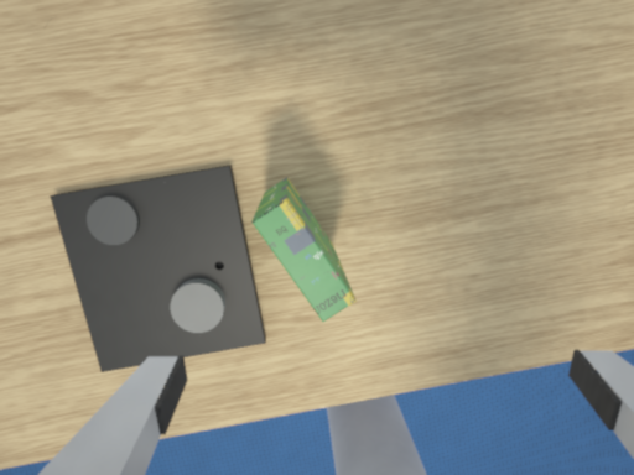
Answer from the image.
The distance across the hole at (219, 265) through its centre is 0.7 centimeters.
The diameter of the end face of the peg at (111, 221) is 3.3 centimeters.
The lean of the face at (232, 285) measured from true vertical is 90°.
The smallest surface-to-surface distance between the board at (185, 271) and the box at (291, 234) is 1.9 centimeters.
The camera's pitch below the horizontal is 77°.
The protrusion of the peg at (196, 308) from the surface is 1.1 centimeters.
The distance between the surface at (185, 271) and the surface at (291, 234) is 14.2 centimeters.
